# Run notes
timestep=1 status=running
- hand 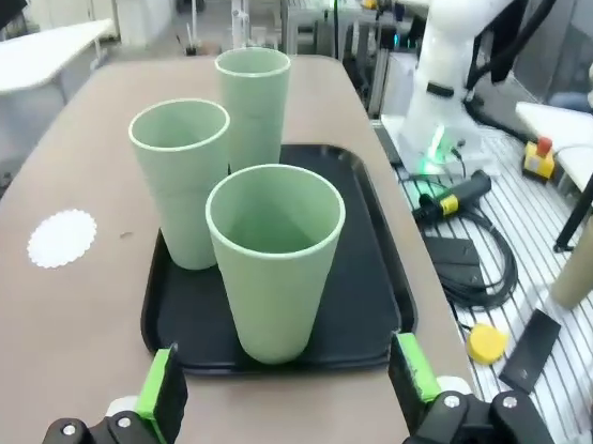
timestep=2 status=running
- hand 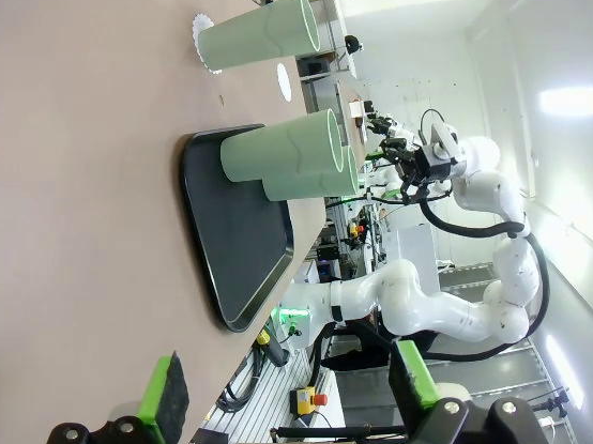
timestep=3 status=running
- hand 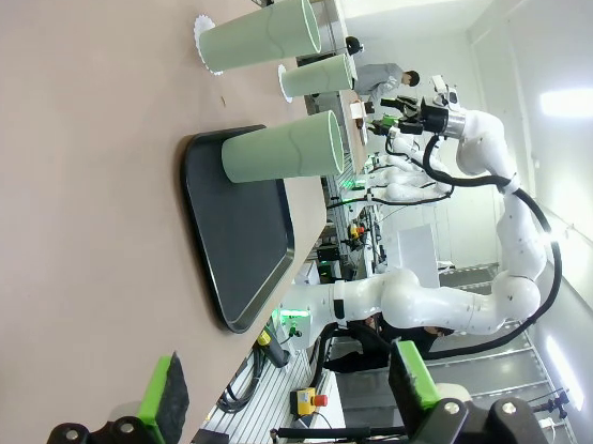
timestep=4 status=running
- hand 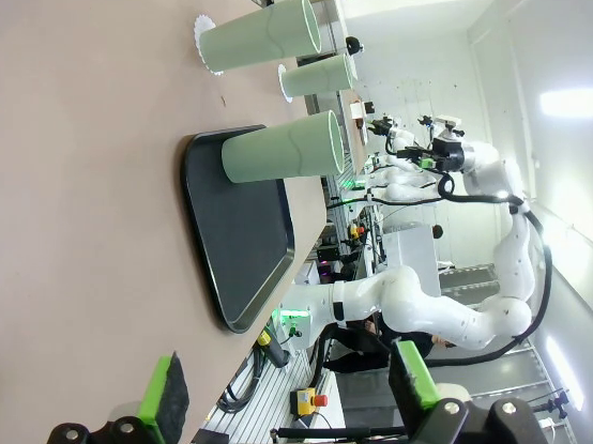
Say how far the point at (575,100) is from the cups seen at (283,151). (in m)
2.99 m
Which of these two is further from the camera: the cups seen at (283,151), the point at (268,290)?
the point at (268,290)
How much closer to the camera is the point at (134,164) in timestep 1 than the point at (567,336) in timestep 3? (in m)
2.43 m
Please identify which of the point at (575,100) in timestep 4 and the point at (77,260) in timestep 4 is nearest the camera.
the point at (77,260) in timestep 4
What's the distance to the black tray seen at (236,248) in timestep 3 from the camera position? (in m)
0.54 m
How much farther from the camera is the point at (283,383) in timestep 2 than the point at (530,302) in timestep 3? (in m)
0.14 m
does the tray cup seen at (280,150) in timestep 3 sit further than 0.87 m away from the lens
no
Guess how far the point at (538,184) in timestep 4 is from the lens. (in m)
3.47 m
